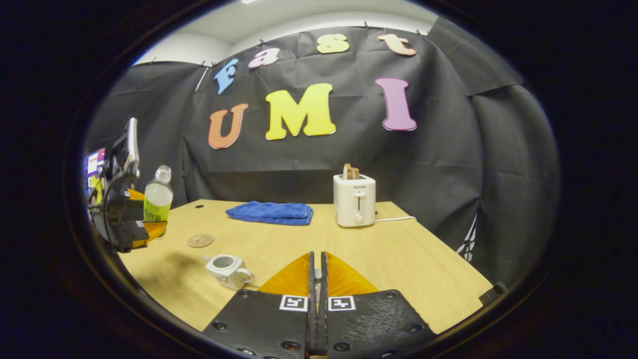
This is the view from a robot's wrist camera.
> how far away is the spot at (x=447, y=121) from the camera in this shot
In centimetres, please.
It's about 52.5cm away.
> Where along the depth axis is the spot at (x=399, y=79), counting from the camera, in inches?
I'd say 21.3in.
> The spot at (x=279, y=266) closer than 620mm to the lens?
Yes.
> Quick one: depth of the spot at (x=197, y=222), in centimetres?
About 49.0cm from the camera.
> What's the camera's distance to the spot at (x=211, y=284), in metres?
I'd estimate 0.190m.
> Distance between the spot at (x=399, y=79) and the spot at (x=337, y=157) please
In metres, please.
It's about 0.566m.
